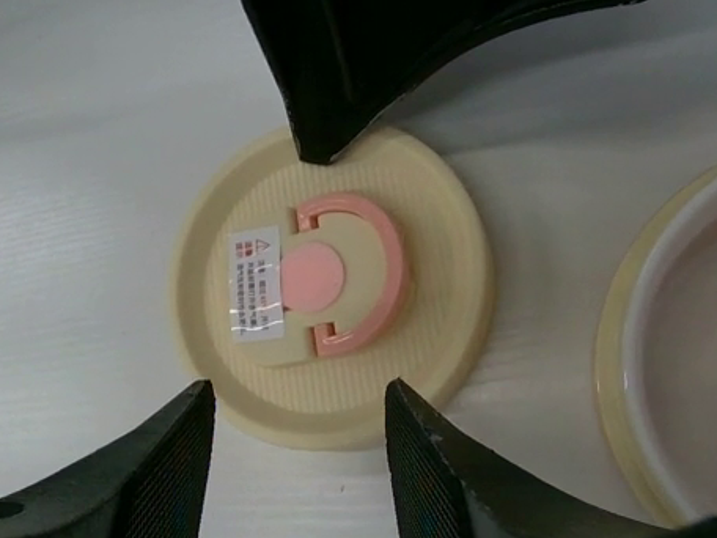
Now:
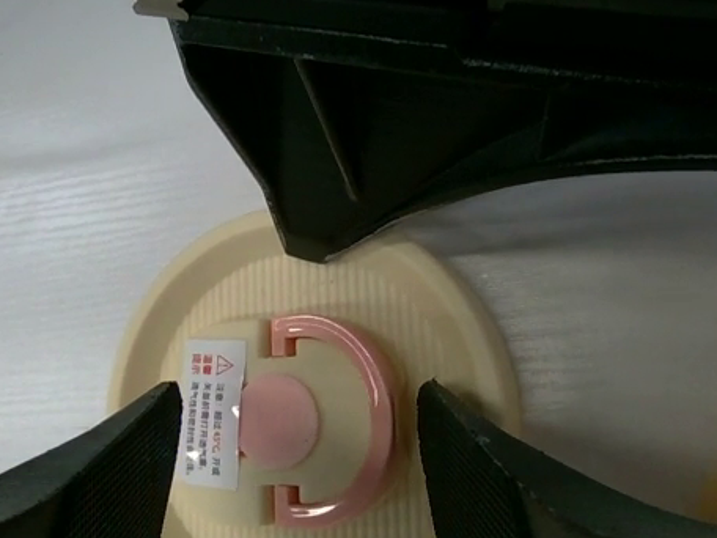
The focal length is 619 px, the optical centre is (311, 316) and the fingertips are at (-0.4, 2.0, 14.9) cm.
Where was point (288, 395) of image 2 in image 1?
[317, 256]
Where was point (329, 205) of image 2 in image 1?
[332, 108]
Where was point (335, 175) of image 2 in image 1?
[337, 82]
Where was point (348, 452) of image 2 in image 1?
[369, 289]
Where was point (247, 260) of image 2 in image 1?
[269, 171]
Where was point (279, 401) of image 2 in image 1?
[310, 262]
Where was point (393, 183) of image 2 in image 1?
[380, 79]
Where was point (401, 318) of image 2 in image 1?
[403, 193]
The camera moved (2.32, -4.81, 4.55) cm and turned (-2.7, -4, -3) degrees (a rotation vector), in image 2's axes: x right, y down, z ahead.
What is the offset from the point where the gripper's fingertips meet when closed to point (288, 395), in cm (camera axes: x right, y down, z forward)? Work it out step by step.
Match in image 1: (317, 256)
Lens distortion: small
Without the rotation = (317, 256) rotated by (2.7, 4, 3) degrees = (364, 228)
Shift in y = 228 − 395 = -167 px
Pixels from centre = 228 − 316 = -88 px
Depth = (focal length × move down − pixels from centre × move ahead) ÷ shift = (619 × (-4.81) − (-88) × 4.55) ÷ (-167) = (-2977.39 − (-400.4)) ÷ (-167) = -2576.99 ÷ (-167) = 15.4 cm
Right of the camera = (x − centre x) × depth ÷ focal length = (288 − 311) × 15.4 ÷ 619 = -0.6 cm
Down from the camera = (y − centre y) × depth ÷ focal length = (395 − 316) × 15.4 ÷ 619 = 2.0 cm
Offset = (right, down, depth) − fingertips = (-0.6, 2.0, 15.4) − (-0.4, 2.0, 14.9) = (-0.2, 0.0, 0.5) cm
Between the fingers? yes
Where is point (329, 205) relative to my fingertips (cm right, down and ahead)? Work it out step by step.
Match in image 1: (332, 108)
Lens distortion: small
Without the rotation = (332, 108) rotated by (2.7, 4, 3) degrees = (388, 76)
Shift in y = 76 − 205 = -129 px
Pixels from centre = 76 − 316 = -240 px
Depth = (focal length × move down − pixels from centre × move ahead) ÷ shift = (619 × (-4.81) − (-240) × 4.55) ÷ (-129) = (-2977.39 − (-1092)) ÷ (-129) = -1885.39 ÷ (-129) = 14.6 cm
Right of the camera = (x − centre x) × depth ÷ focal length = (329 − 311) × 14.6 ÷ 619 = 0.4 cm
Down from the camera = (y − centre y) × depth ÷ focal length = (205 − 316) × 14.6 ÷ 619 = -2.6 cm
Offset = (right, down, depth) − fingertips = (0.4, -2.6, 14.6) − (-0.4, 2.0, 14.9) = (0.8, -4.6, -0.3) cm
Between the fingers? no
